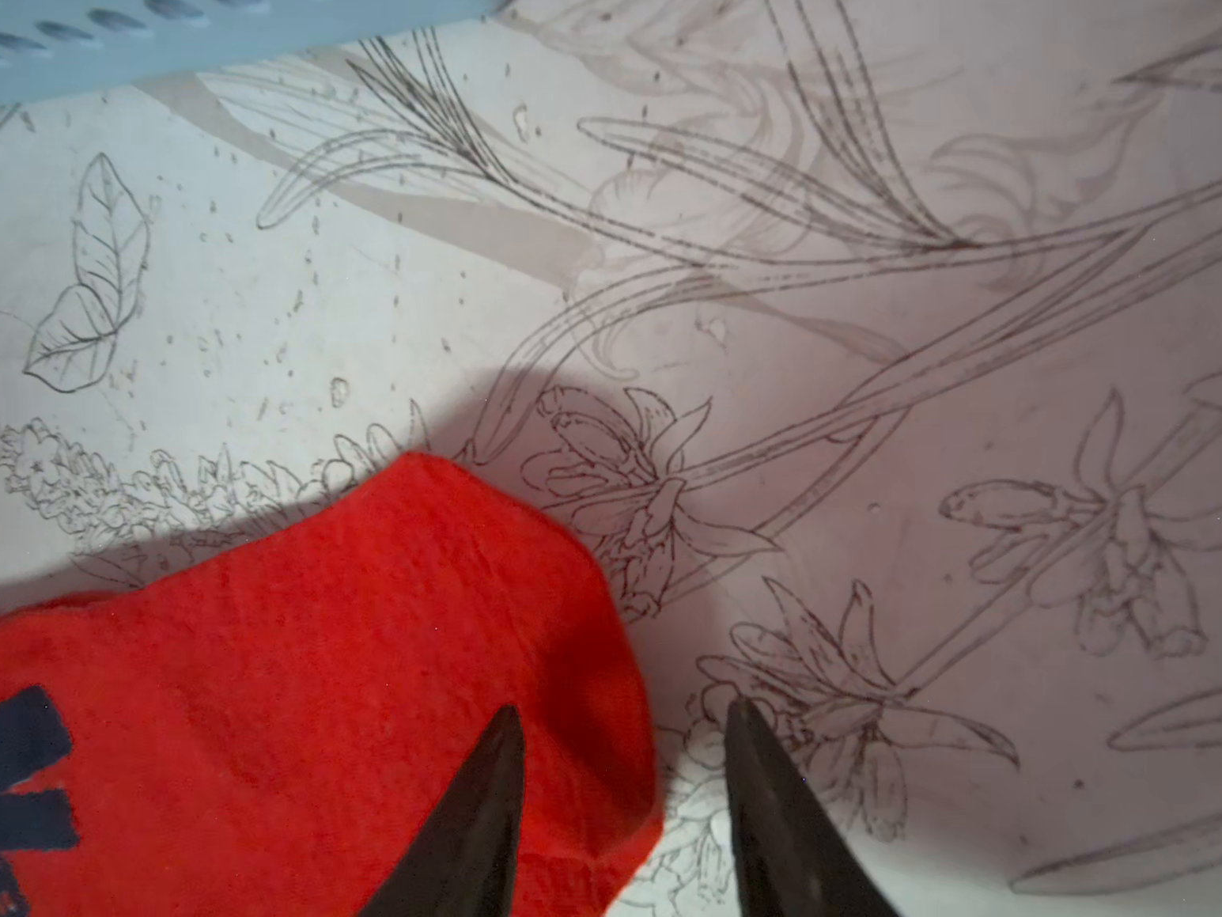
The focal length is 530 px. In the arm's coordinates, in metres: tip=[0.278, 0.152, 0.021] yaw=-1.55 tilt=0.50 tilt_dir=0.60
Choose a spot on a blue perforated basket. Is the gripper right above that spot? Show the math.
Blue perforated basket: at (17, 9)
Spot straight below the gripper: (641, 707)
Gap right in the image ≈ -0.112 m
Gap up in the image ≈ 0.123 m
Image right, in the arm's axes = (cos(yaw), sin(yaw)) = (cos(-1.55), sin(-1.55)) = (0.021, -1.000)
Image up, in the arm's axes = (-sin(yaw), cos(yaw)) = (1.000, 0.021)
Move = gap right × image right + gap up × image up = -0.112 × (0.021, -1.000) + 0.123 × (1.000, 0.021) = (0.121, 0.115) m
Goal = tip + move = (0.278, 0.152) + (0.121, 0.115) = (0.399, 0.267) m
Length of the move = √(0.121² + 0.115²) = 0.167 m
Lined up (within 0.02 m)? 0.167 ≥ 0.02, so no
